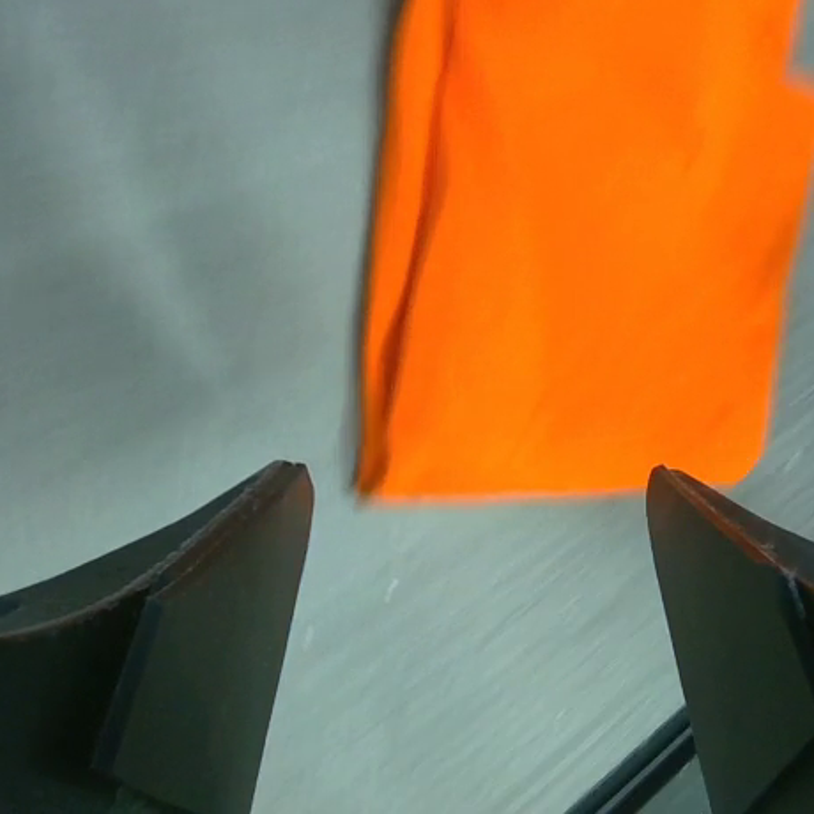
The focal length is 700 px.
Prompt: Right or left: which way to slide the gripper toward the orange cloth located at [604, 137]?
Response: Right.

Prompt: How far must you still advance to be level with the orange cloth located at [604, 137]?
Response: 16.1 centimetres.

